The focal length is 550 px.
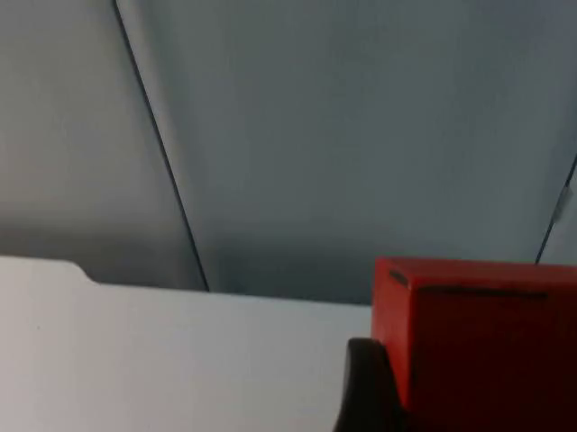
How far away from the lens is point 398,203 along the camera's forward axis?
58.8cm

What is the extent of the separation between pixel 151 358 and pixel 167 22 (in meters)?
0.347

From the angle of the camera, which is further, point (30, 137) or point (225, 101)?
point (30, 137)

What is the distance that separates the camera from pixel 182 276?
2.478 feet

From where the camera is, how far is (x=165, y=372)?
58.9cm

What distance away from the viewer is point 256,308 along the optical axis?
0.639m

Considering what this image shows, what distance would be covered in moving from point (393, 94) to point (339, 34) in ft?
0.243

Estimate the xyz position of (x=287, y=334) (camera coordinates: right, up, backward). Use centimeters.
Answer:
(0.0, -11.5, -61.1)

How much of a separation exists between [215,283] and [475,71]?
43.9 centimetres

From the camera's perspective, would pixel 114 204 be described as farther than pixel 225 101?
Yes

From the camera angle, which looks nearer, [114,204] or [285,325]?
[285,325]

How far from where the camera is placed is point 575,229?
0.565 meters

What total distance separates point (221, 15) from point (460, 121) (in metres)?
0.231

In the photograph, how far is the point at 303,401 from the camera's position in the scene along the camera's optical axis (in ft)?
1.813

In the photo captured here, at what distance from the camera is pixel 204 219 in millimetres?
665

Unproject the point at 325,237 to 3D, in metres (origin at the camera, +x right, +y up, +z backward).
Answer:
(0.044, -0.007, -0.648)

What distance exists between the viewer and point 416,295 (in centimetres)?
9.1
